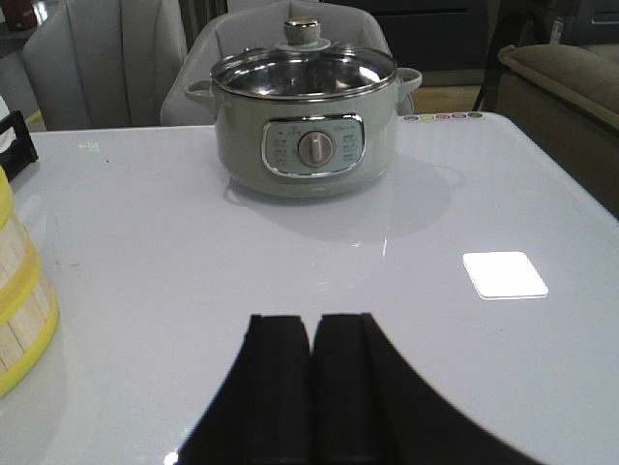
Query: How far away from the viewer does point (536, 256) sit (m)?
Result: Roughly 0.499 metres
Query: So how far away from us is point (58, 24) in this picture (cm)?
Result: Roughly 137.7 centimetres
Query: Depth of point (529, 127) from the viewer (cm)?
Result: Roughly 148.4 centimetres
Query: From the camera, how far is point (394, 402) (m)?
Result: Roughly 0.083 metres
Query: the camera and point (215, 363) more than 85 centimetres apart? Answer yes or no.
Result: No
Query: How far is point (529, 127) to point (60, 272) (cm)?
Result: Roughly 140.5 centimetres
